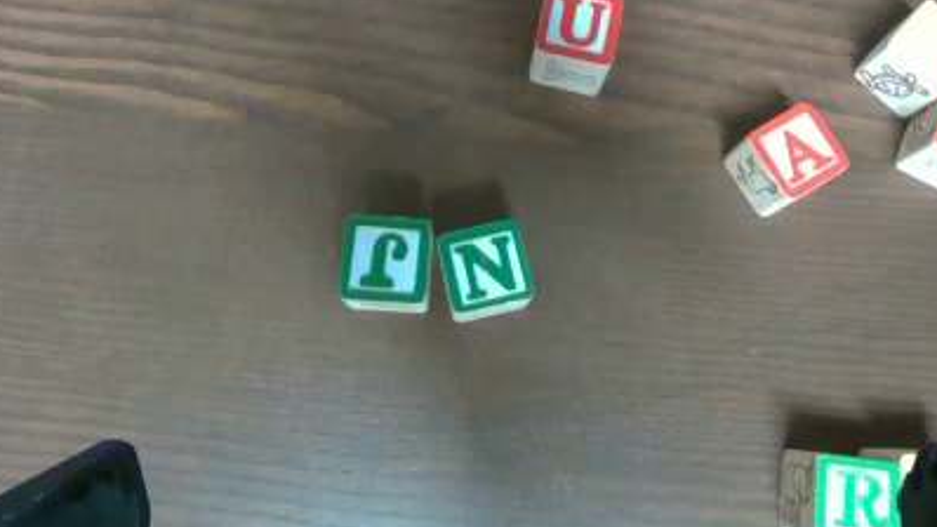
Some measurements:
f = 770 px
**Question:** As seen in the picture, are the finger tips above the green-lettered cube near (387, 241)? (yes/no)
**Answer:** No.

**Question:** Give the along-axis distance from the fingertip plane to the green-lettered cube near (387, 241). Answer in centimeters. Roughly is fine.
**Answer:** 17 cm.

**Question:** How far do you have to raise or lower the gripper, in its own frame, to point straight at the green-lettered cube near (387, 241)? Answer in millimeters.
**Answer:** Down: 53 mm.

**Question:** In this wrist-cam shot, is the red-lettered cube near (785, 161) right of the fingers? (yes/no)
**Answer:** Yes.

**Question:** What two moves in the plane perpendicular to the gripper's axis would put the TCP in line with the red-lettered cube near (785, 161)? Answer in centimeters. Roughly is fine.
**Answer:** Right: 10 cm / down: 3 cm.

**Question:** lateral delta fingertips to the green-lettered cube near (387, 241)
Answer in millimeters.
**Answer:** Left: 44 mm.

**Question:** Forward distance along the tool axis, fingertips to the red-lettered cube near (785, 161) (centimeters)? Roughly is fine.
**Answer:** 19 cm.

